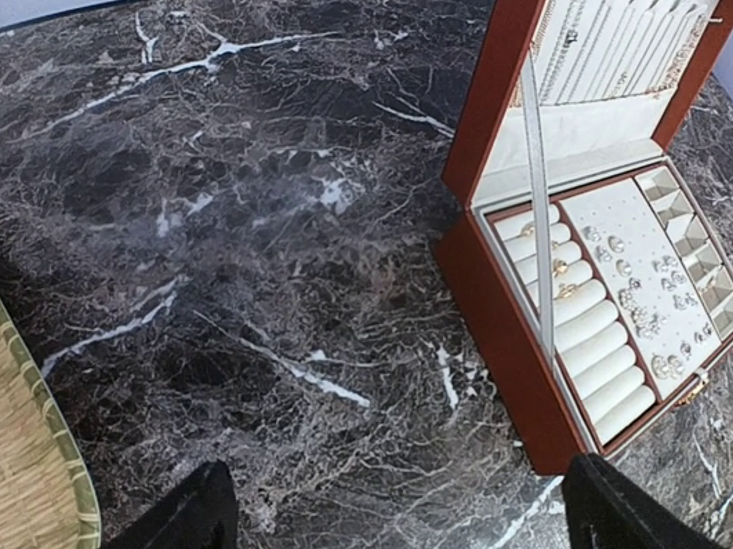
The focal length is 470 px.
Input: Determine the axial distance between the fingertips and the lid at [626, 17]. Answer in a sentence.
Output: The forward distance from the fingertips along the gripper's axis to the lid at [626, 17] is 21.2 cm.
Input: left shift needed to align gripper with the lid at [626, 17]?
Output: Nope.
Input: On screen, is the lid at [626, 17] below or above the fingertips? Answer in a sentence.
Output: In the frame, the lid at [626, 17] is above the fingertips.
